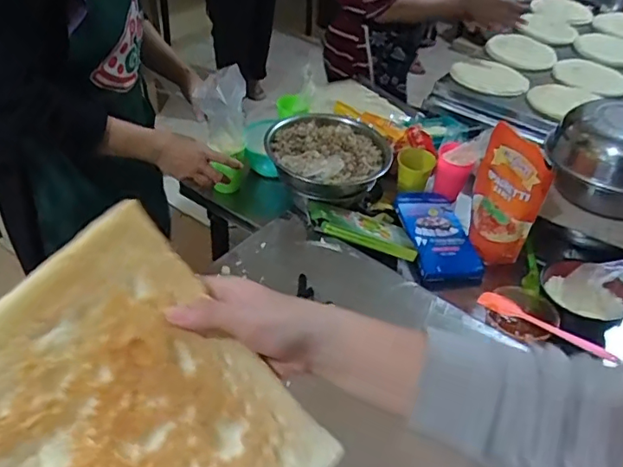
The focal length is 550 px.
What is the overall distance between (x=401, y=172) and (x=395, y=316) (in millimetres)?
373

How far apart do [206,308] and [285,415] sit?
0.348 feet

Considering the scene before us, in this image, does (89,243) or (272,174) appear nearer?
(89,243)

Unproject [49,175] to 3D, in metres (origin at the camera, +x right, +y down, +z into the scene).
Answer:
(-0.438, -0.098, 0.922)

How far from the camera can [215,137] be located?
102.6 centimetres

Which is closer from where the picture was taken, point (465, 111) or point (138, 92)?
point (138, 92)

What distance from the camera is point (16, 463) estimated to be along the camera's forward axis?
31.7cm

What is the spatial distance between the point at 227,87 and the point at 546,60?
1.05 m

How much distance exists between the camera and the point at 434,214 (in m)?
1.09

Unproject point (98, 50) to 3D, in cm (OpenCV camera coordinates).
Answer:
(-32.7, -28.1, 84.5)

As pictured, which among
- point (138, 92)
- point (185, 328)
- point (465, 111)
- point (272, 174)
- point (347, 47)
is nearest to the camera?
point (185, 328)

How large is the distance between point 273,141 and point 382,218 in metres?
0.26

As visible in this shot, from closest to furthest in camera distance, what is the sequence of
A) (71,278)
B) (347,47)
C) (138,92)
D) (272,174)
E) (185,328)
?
(71,278), (185,328), (138,92), (272,174), (347,47)

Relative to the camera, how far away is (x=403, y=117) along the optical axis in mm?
1313

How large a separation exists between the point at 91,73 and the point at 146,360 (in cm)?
63.5

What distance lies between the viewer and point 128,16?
0.88 m

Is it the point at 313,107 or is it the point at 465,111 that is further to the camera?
the point at 465,111

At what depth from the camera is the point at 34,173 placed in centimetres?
91.7

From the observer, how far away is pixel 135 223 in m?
0.36

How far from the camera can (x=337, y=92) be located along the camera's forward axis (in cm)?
141.4

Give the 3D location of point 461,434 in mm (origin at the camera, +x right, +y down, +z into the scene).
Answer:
(112, 150, 411)

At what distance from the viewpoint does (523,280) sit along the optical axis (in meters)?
0.98

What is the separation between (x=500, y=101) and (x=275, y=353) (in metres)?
1.16
